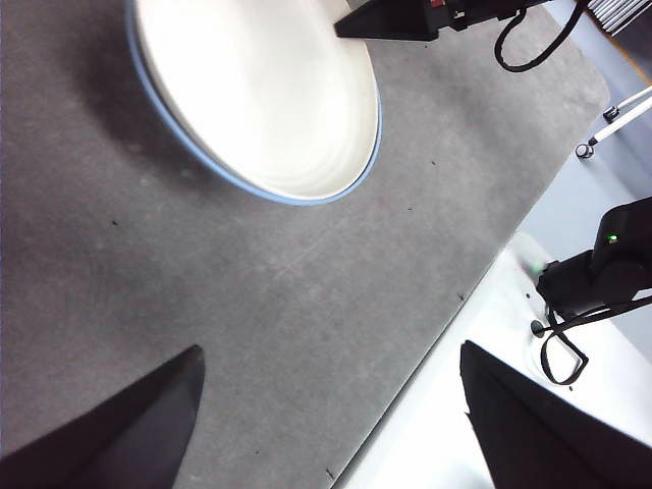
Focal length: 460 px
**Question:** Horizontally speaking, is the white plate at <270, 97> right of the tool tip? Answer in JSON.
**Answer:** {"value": false}

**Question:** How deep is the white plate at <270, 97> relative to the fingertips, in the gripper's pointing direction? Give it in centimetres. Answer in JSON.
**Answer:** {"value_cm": 26.2}

